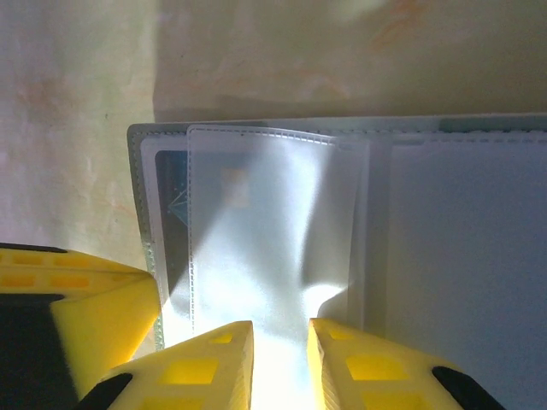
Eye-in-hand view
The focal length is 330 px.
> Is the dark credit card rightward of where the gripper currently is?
No
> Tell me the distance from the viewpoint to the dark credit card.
112 mm
